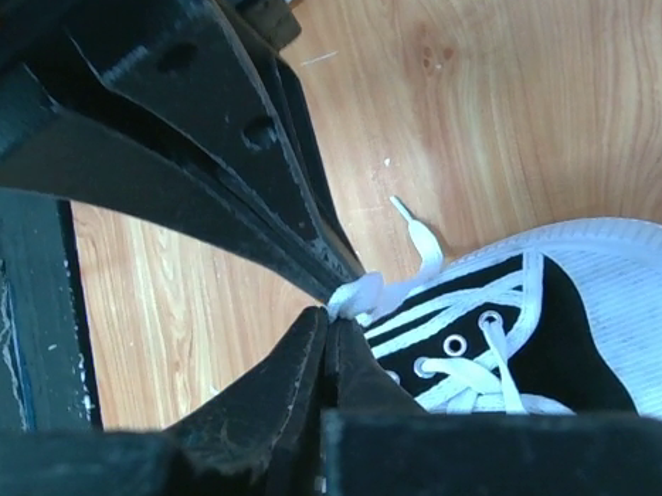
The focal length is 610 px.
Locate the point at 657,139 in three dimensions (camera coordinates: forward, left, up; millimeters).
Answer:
(238, -131, 44)

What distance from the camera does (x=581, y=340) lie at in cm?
21.2

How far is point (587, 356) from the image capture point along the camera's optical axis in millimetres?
210

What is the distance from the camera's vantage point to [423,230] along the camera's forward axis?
11.37 inches

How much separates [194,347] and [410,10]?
0.727 ft

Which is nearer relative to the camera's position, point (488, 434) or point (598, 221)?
point (488, 434)

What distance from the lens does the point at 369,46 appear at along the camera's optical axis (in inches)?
12.14

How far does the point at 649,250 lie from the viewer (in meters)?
0.205

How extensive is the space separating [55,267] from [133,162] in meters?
0.345

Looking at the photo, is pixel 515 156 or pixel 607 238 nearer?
pixel 607 238

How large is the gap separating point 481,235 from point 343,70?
0.374 ft

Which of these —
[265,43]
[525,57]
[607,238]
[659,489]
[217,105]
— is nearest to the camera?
[659,489]

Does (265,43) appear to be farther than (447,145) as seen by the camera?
No

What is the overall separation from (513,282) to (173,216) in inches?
5.31

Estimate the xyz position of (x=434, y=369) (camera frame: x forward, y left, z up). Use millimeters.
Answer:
(223, -38, -45)

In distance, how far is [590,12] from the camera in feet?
0.831

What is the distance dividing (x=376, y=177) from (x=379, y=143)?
0.056 ft

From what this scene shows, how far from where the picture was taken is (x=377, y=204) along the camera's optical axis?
0.303m

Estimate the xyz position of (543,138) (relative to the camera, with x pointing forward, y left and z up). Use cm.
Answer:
(26.2, -9.3, 4.8)

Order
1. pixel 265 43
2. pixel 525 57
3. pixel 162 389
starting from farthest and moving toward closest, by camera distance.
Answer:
pixel 162 389 → pixel 525 57 → pixel 265 43

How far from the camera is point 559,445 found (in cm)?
3.3

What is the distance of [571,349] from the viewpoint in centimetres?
21.2

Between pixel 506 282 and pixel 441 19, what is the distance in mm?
138
